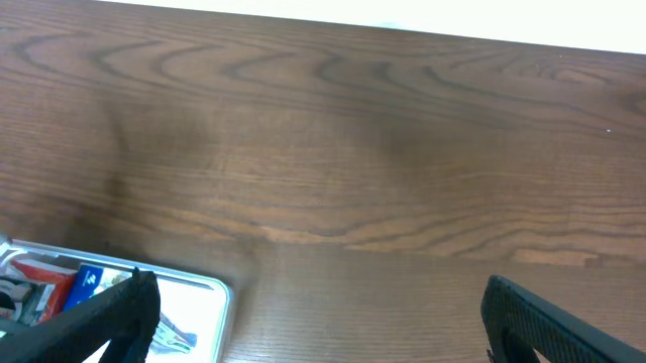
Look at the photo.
Give the depth of the spot at column 282, row 117 relative to the camera. Give it in millimeters. Number only. 471
What's the depth to the spot at column 141, row 320 (millimeters)? Number only. 86
Need to know how much deeper the spot at column 263, row 319 is than the spot at column 89, row 312. Give it in millimeters. Number only. 329
How far is the spot at column 382, row 135 from me, looking through this camera (millimeters)? Number only. 470
camera to the spot at column 149, row 194 distance pls
Give it in millimeters. Number only. 434
Let me know the depth of the spot at column 572, row 75. Give it in millimeters. Number only. 511
From the spot at column 263, row 319, how far is the spot at column 149, row 194 (millimeters)? Number only. 221
